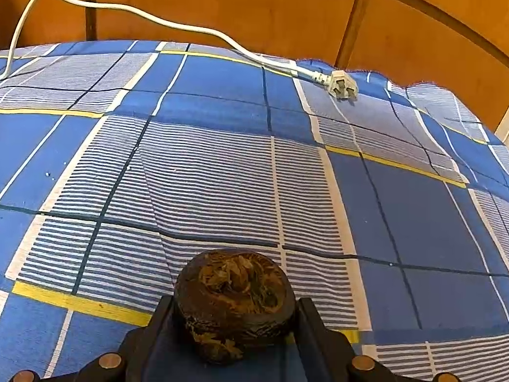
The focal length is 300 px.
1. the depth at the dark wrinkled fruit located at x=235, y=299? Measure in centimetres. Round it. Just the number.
10
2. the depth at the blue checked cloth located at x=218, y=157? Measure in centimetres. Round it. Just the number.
20
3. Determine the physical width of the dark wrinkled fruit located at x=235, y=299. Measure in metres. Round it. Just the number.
0.04
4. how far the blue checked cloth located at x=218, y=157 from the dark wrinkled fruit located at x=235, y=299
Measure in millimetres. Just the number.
119
